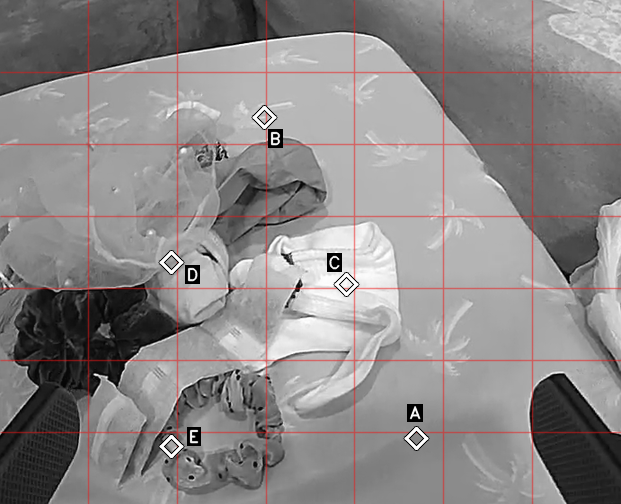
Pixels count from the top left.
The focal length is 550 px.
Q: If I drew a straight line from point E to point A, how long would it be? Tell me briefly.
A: Approximately 12.4 cm.
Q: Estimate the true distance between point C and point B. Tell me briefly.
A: Roughly 19.9 cm in a straight line.
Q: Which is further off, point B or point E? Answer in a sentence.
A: Point B is further away.
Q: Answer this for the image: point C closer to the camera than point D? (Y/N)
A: N
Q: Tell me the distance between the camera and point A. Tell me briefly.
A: 26.7 cm or so.
